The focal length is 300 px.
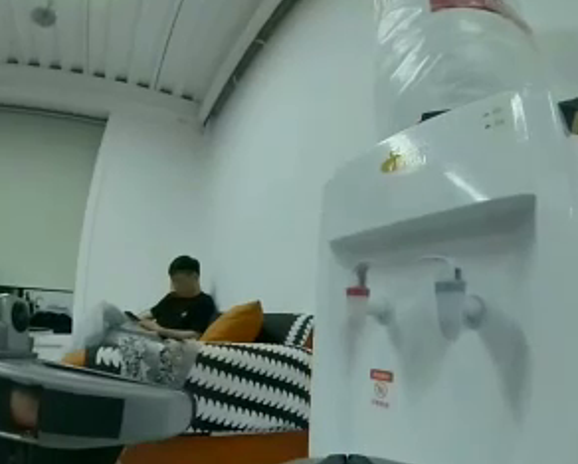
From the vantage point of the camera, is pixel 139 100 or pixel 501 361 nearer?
pixel 501 361

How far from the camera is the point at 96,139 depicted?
304.3cm

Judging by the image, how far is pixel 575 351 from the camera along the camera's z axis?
0.424ft

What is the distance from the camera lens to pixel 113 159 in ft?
9.677

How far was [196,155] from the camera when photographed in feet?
10.886

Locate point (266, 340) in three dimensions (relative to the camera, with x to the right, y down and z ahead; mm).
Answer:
(-85, 356, 967)

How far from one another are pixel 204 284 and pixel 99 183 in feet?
5.122

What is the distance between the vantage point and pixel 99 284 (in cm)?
261.5

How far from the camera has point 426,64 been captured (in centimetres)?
36.5

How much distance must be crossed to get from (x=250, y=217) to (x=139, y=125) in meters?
2.240

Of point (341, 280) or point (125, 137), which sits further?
point (125, 137)

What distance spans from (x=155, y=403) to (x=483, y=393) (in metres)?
0.247

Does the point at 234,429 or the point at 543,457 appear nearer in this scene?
the point at 543,457

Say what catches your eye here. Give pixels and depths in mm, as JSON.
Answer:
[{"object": "distance", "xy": [458, 193], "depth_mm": 235}]

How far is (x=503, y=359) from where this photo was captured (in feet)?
0.616

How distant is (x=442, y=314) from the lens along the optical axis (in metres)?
0.213

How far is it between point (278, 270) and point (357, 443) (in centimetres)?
97.9

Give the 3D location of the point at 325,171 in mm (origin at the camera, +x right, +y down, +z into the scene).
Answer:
(127, -219, 1095)
